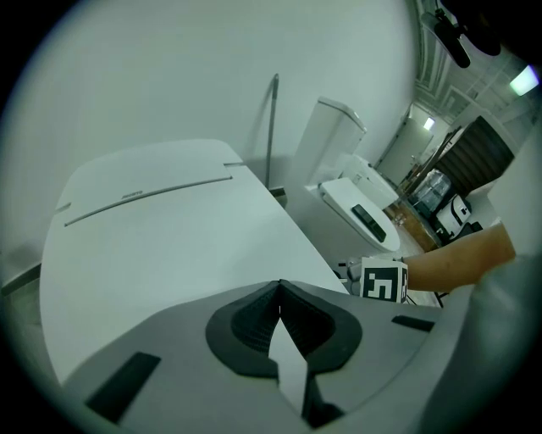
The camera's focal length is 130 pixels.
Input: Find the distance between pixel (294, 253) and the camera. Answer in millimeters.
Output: about 175 millimeters
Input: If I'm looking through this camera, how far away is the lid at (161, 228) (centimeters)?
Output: about 12.9 centimeters
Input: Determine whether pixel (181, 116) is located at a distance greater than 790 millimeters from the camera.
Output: no
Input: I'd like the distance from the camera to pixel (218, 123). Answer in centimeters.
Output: about 44.8 centimeters
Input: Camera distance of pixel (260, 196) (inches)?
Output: about 8.9 inches
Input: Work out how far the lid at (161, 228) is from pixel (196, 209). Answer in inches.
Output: about 2.1 inches
